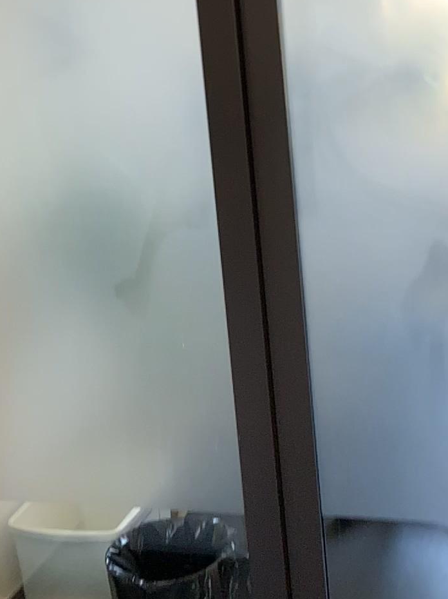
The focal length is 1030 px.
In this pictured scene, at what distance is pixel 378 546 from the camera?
299cm

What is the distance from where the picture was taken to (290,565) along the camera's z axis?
2.29 m

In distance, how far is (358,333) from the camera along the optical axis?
2.11 meters

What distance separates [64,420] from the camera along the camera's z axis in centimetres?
237

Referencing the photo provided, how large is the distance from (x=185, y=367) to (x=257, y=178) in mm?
462

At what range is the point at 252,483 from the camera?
2.25 m

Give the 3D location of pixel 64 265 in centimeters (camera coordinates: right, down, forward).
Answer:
(-34, -7, 226)

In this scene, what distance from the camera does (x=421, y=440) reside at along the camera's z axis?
6.97 feet

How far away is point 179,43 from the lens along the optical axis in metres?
2.01

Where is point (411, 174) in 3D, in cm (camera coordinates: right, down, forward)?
(36, -24, 197)

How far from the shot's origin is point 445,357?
81.1 inches

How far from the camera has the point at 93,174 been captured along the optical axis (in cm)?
216

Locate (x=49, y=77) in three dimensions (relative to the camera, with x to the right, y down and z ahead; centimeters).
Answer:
(-36, -46, 213)
